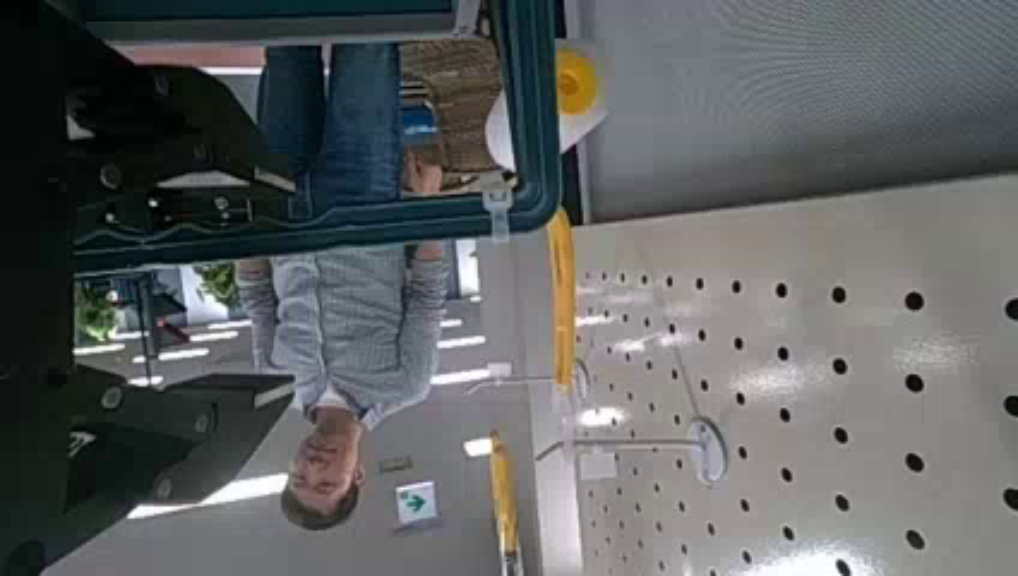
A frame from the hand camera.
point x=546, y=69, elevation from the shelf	0.156m
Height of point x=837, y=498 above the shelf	0.040m
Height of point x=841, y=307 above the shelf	0.035m
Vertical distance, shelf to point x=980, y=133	0.000m
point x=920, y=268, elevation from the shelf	0.033m
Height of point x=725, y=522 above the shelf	0.045m
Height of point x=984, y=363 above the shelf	0.034m
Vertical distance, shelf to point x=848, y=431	0.037m
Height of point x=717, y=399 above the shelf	0.041m
